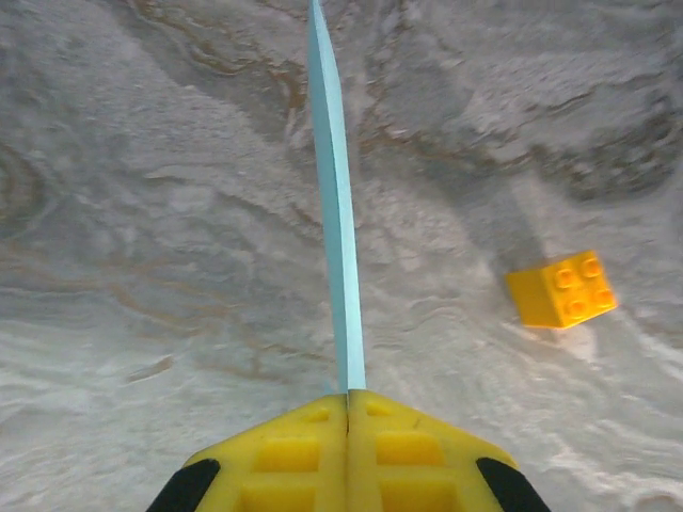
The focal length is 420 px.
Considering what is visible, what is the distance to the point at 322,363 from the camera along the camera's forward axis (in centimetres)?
22.5

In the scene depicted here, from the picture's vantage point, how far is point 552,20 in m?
0.27

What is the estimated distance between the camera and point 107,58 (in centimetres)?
23.1

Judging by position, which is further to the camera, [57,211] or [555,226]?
[555,226]

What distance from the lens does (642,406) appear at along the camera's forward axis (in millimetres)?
245

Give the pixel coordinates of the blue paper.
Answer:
(336, 204)

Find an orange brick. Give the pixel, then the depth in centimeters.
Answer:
[560,289], 20.6 centimeters

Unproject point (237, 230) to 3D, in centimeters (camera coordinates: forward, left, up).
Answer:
(22.8, 5.8, 1.4)

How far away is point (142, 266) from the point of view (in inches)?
8.65

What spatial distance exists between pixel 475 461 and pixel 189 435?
189 millimetres

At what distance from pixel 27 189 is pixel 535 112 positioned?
296mm

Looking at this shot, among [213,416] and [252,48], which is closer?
[213,416]

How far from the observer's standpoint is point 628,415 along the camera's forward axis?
0.797ft

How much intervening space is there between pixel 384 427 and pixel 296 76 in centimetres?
22.0

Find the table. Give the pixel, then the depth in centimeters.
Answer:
[129,236], 22.1 centimeters

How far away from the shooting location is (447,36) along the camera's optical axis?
25.9cm

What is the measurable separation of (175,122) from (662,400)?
0.33 metres

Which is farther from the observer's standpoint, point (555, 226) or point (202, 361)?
point (555, 226)

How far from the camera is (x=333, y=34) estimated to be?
250 millimetres

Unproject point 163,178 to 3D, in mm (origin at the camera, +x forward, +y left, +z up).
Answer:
(227, 98, 43)
